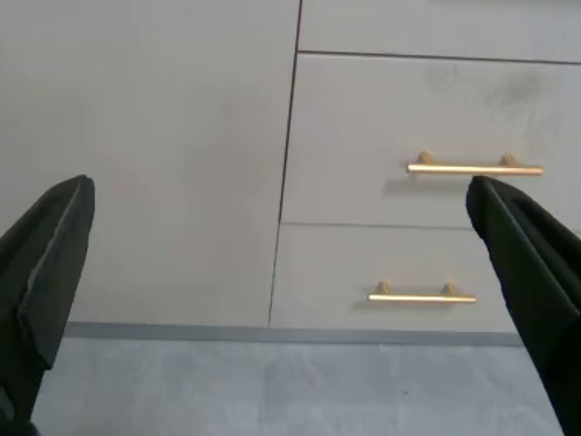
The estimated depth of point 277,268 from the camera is 74.0 centimetres.
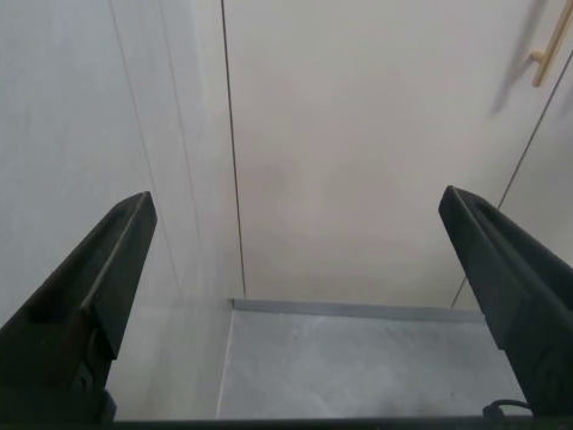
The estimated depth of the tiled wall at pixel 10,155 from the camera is 16.2 centimetres.
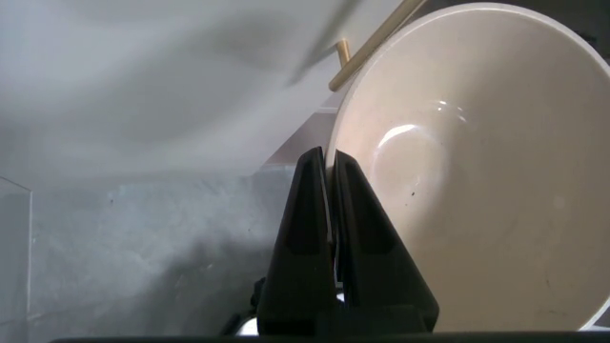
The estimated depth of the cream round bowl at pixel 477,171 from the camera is 17.5 centimetres.
